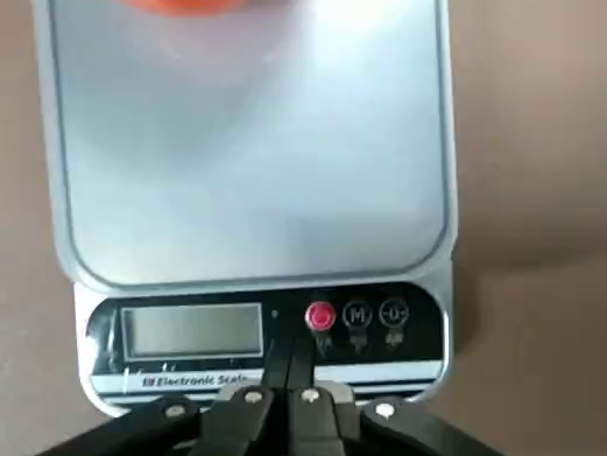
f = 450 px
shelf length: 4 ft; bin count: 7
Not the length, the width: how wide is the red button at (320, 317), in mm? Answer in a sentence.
I'd estimate 12 mm.
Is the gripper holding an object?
No, its fingers look closed and empty
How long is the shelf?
4 ft
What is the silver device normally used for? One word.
Weighing
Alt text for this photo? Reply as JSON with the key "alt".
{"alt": "A robot gripper in front of a silver electronic scale with a display and three round buttons"}
